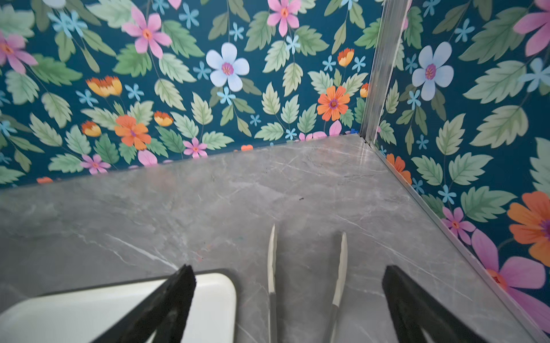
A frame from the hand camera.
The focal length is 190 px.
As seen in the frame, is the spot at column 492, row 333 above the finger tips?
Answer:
No.
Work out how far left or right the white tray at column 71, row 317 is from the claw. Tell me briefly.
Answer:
273 mm left.
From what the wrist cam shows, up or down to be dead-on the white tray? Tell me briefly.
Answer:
Go down to aim at the white tray.
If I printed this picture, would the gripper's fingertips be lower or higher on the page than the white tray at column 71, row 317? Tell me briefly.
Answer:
The gripper's fingertips are higher in the picture.
